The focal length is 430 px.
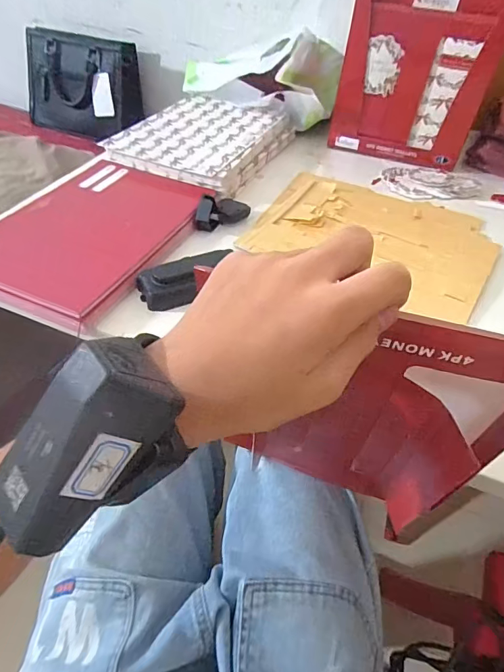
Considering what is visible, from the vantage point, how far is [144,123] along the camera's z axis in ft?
2.101

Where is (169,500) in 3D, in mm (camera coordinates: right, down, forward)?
(-78, 154, 398)

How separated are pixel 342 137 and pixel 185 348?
0.629m

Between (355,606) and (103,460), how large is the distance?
324 millimetres

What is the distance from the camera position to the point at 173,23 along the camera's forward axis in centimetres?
91.2

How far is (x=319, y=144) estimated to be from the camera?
2.301ft

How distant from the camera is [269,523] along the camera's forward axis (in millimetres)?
378

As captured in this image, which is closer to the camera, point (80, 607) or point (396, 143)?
point (80, 607)

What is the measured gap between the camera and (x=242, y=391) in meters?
0.168

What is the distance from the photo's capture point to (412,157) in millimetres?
672

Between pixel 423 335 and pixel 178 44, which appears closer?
pixel 423 335

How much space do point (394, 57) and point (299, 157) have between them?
7.04 inches

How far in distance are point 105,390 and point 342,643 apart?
332mm

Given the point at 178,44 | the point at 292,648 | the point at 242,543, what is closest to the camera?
the point at 292,648

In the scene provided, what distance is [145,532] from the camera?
374 millimetres

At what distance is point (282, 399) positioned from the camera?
0.169 m

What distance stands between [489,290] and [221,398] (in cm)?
40.1

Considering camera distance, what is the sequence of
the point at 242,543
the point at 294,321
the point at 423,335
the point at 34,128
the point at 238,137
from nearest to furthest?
1. the point at 294,321
2. the point at 423,335
3. the point at 242,543
4. the point at 238,137
5. the point at 34,128

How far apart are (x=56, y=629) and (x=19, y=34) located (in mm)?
1265

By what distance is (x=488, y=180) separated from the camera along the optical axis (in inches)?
25.04

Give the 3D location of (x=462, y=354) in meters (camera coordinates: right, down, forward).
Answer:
(0.102, 0.009, 0.208)

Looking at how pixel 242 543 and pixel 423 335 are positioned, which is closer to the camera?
pixel 423 335

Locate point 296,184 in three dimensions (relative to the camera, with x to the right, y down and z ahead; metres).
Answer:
(0.062, -0.211, 0.597)
